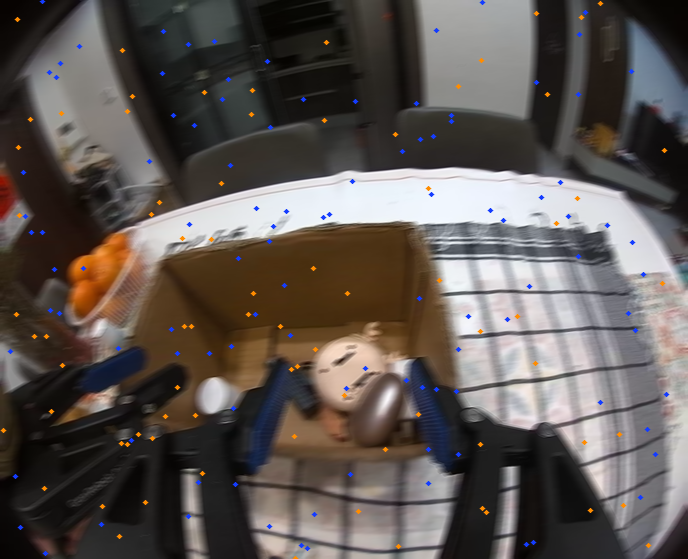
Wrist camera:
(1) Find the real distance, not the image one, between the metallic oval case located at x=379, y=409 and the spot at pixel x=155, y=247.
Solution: 59cm.
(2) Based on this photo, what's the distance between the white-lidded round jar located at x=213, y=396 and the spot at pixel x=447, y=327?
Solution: 23cm.
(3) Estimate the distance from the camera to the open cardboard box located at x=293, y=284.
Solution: 24cm.
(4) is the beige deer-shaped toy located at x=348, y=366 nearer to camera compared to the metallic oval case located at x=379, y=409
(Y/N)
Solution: N.
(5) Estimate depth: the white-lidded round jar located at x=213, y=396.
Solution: 23cm.
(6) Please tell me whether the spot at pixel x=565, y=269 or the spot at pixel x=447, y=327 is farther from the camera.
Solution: The spot at pixel x=565, y=269.
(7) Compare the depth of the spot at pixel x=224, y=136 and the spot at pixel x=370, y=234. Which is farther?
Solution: The spot at pixel x=224, y=136.
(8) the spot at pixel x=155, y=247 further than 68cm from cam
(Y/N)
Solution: N.
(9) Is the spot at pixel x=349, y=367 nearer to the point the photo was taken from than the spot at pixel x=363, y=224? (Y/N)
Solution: N.
